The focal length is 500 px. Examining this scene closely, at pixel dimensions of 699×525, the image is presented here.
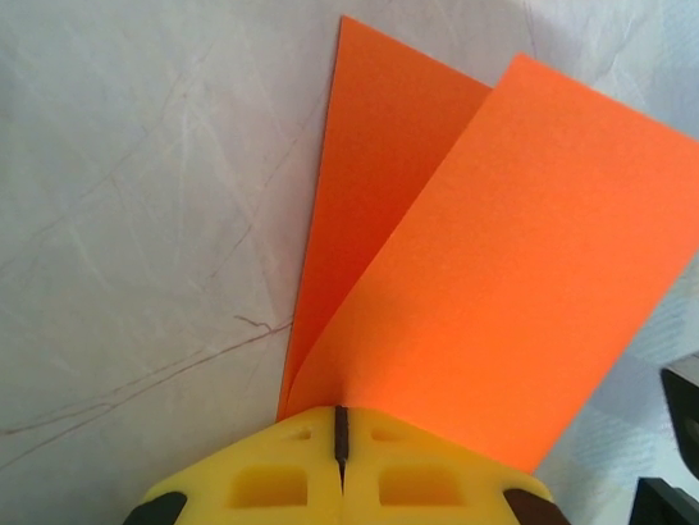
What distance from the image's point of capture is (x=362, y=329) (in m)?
0.090

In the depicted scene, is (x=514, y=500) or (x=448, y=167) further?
(x=448, y=167)

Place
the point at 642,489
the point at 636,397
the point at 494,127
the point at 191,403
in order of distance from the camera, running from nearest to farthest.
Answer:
1. the point at 191,403
2. the point at 494,127
3. the point at 642,489
4. the point at 636,397

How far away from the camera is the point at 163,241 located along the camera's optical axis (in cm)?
6.5

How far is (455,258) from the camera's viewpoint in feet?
0.313

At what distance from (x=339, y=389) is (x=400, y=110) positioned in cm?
5.1

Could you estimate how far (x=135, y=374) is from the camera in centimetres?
6.6

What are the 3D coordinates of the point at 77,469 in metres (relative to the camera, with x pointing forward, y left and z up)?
(0.064, 0.035, -0.026)

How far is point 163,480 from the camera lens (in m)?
0.067

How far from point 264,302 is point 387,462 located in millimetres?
29

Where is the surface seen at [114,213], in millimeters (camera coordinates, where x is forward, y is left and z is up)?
(60, 28, 6)

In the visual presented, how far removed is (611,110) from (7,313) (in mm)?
109

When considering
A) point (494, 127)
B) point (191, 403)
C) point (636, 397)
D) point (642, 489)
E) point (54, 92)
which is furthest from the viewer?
point (636, 397)

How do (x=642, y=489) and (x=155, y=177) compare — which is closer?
(x=155, y=177)

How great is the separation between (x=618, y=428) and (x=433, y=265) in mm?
193

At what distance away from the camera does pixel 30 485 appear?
2.37 inches

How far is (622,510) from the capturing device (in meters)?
0.272

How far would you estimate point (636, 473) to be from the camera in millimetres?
275

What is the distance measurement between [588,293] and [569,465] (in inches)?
4.62

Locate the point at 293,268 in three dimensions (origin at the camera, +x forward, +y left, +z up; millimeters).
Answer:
(81, 9, -1)

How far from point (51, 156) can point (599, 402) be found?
0.215m

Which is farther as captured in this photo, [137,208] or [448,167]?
[448,167]

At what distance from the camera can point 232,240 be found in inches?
2.83
